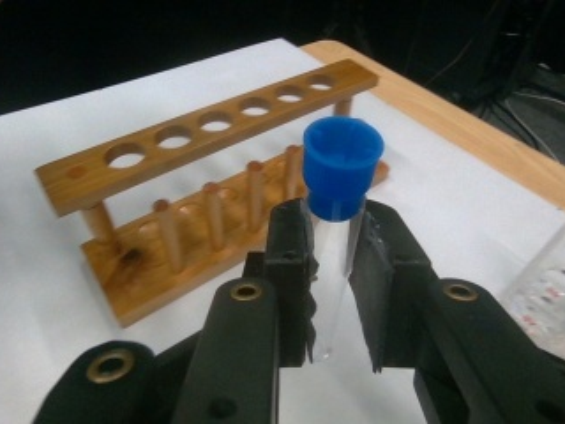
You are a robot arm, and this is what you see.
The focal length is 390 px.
camera range to the spot at (16, 133) (centimeters) ... 37
range to the blue-capped test tube at (338, 188) (centimeters) ... 7
deeper object, the wooden test tube rack at (214, 216) vs the spot at (179, 188) ... spot at (179, 188)
line length the spot at (290, 22) to the blue-capped test tube at (338, 188) (centimeters) ... 153
more distant of the spot at (262, 60) / the spot at (290, 22) ... spot at (290, 22)
the spot at (401, 278) observed depth (centimeters) ... 7
estimated depth of the spot at (442, 384) (centimeters) ... 7
the spot at (518, 191) depth (from camera) (centimeters) ... 34
